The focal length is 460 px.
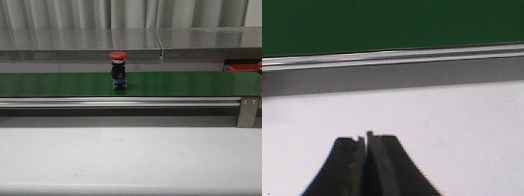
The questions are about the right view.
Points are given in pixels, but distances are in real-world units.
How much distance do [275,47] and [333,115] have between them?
0.299 feet

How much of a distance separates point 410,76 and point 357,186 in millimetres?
383

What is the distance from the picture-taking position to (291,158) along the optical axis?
42.0 centimetres

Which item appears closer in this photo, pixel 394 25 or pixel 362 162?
pixel 362 162

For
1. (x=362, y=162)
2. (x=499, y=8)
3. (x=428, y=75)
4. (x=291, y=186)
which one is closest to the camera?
(x=362, y=162)

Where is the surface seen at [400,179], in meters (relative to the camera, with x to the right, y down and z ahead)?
(0.001, 0.017, 0.097)

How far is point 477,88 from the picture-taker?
0.48m

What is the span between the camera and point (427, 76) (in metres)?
0.48

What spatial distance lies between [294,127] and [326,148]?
0.120 ft

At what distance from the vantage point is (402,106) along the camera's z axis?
45.8 centimetres

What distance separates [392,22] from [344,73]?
0.08 metres

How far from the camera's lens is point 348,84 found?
46.1 cm

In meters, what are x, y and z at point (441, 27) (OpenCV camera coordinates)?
(0.043, -0.064, 0.420)

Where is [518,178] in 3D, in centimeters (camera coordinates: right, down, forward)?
(11.3, 7.2, 43.8)

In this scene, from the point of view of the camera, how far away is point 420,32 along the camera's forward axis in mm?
414

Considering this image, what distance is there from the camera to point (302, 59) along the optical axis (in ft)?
1.28

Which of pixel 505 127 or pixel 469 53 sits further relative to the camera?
pixel 505 127

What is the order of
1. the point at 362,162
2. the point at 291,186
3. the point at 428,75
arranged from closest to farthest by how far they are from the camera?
the point at 362,162 → the point at 291,186 → the point at 428,75

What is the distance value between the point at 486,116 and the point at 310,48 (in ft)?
0.61

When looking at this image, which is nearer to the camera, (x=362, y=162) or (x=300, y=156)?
(x=362, y=162)

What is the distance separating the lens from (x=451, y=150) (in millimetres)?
443

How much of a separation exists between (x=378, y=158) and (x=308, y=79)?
0.36 metres

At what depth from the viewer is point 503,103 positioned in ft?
1.55
